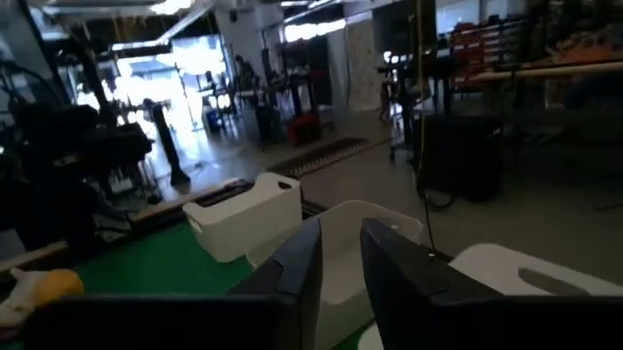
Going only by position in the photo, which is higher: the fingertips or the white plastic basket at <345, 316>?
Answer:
The fingertips are higher in the photo.
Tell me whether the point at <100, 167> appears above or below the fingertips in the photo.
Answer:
In the photo, the point at <100, 167> is above the fingertips.
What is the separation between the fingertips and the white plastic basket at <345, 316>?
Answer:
Looks like 26.2 cm.
